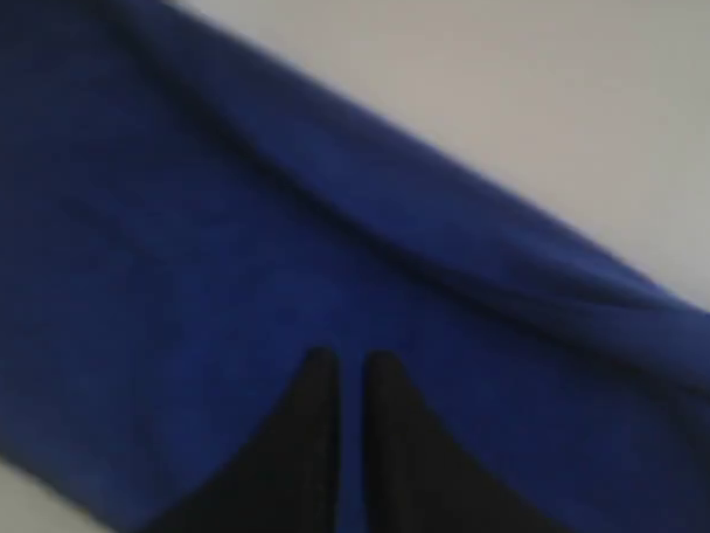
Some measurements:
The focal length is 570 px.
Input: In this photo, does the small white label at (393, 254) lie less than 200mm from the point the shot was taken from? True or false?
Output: no small white label visible
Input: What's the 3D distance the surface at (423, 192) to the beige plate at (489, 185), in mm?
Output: not in frame
